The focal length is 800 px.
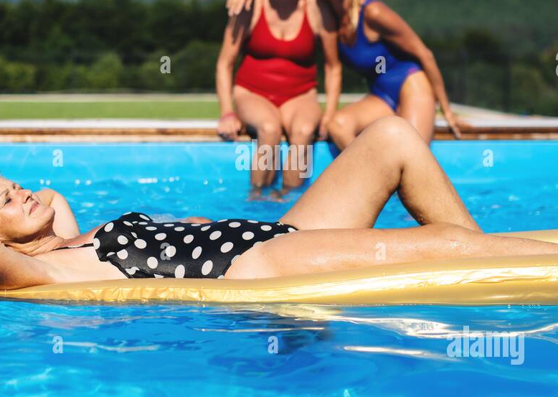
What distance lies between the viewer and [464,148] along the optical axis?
256 inches

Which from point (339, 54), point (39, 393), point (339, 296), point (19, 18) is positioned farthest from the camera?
point (19, 18)

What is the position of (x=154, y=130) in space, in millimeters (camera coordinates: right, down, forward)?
(-1007, -551, 6502)

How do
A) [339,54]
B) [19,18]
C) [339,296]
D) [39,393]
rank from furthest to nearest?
[19,18]
[339,54]
[339,296]
[39,393]

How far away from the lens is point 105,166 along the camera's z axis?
21.0 ft

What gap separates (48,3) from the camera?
37802mm

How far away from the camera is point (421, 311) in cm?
291

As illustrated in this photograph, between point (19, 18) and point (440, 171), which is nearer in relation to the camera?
point (440, 171)

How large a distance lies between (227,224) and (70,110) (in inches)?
438

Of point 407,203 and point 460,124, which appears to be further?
point 460,124

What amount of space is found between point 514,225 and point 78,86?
2107cm

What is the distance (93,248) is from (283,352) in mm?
908

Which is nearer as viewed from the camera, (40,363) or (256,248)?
(40,363)

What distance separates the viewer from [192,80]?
80.7 ft

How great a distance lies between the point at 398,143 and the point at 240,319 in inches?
36.0

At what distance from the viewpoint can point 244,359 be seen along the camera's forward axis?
2.56 meters

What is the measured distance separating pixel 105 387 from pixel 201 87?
22.6 metres

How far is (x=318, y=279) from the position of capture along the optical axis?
112 inches

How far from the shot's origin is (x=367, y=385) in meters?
2.37

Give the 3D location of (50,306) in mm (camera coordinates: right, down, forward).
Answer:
(-840, 398, 2957)

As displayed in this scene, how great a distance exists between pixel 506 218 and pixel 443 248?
2389 millimetres

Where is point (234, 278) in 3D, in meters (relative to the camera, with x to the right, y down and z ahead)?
(-0.16, 0.29, 2.93)

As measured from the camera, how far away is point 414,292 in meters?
2.78
